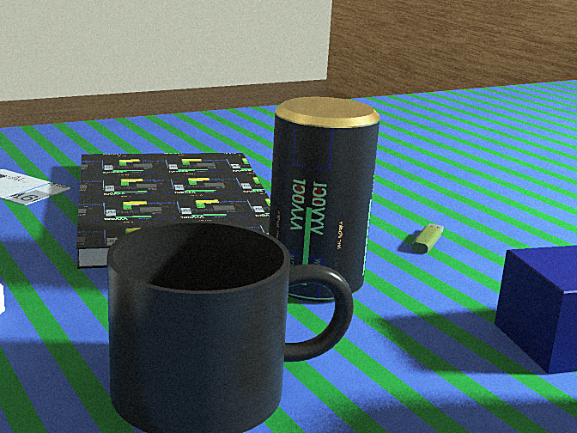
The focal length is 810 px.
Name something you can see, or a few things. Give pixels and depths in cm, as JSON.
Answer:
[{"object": "can", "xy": [324, 186], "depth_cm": 49.1}, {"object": "card", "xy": [13, 186], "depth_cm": 69.5}, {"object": "book", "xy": [162, 196], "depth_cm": 65.1}, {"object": "mug", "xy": [207, 333], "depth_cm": 36.1}]

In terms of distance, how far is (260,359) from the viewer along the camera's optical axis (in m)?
0.38

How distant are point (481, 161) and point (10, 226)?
48.6 centimetres

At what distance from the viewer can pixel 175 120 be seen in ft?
3.10

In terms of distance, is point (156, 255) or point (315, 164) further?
point (315, 164)

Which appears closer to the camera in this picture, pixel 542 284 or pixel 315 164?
pixel 542 284

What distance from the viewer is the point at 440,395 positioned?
0.43 metres

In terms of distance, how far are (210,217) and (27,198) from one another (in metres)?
0.17

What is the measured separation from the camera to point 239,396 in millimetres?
379

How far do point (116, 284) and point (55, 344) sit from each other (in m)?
0.11

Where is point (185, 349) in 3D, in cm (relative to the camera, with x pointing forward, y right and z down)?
(36.3, -4.7, 6.0)

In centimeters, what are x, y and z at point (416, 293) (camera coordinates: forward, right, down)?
(54.5, 8.6, 5.2)

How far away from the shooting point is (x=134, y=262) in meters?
0.42

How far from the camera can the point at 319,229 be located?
0.50 metres

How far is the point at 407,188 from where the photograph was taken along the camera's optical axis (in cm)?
75.5

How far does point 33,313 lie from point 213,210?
0.18 metres

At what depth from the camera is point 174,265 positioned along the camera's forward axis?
43.8cm
